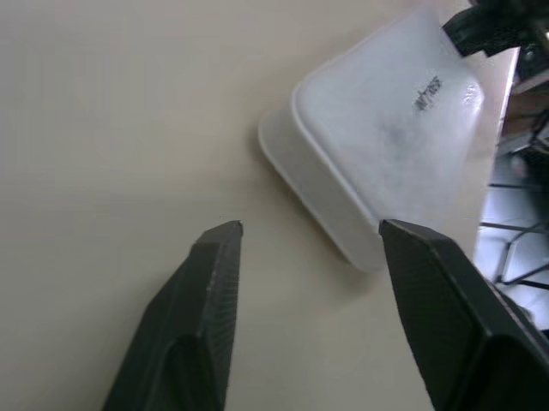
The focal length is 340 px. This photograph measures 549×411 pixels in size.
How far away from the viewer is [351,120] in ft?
0.44

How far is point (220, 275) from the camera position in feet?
0.23

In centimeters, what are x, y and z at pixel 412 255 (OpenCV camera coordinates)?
(3.3, 1.2, 8.0)

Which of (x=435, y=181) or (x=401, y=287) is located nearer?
(x=401, y=287)

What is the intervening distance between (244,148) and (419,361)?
10.0 cm

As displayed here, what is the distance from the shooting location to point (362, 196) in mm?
125

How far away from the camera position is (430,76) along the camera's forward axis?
18.2cm

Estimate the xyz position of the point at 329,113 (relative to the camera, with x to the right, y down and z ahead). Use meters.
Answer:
(0.020, -0.034, 0.124)

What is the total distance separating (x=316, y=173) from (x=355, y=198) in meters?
0.02

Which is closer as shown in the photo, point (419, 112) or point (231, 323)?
point (231, 323)

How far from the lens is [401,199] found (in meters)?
0.14

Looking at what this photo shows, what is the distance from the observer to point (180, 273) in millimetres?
70

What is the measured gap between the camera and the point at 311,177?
0.414 feet

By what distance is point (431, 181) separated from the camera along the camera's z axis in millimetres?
151

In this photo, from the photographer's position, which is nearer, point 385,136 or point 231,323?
point 231,323

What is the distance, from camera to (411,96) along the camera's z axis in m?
0.16

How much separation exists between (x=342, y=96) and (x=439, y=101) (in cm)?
7.1

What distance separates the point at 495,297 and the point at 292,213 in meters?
0.09

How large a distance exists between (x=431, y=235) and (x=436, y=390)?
0.03 m

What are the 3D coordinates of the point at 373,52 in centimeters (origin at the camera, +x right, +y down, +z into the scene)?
(4.7, -7.3, 15.8)

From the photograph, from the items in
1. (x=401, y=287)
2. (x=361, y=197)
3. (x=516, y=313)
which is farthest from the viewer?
(x=361, y=197)

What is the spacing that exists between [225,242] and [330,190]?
5.8 cm

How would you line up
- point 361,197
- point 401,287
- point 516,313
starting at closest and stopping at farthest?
1. point 516,313
2. point 401,287
3. point 361,197
